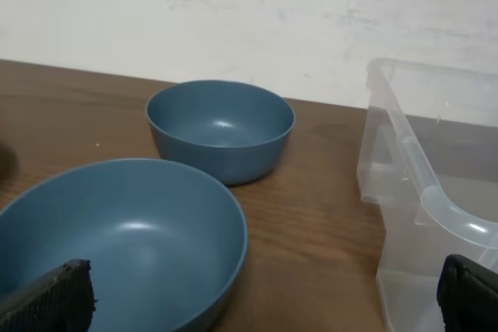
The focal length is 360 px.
Query: Is the container near <469, 131> most distant from the left or right edge of the photo?
Result: Left.
Query: In a left-right mirrored copy of this photo, which side shows the container near <469, 131>, left or right?
Result: Left.
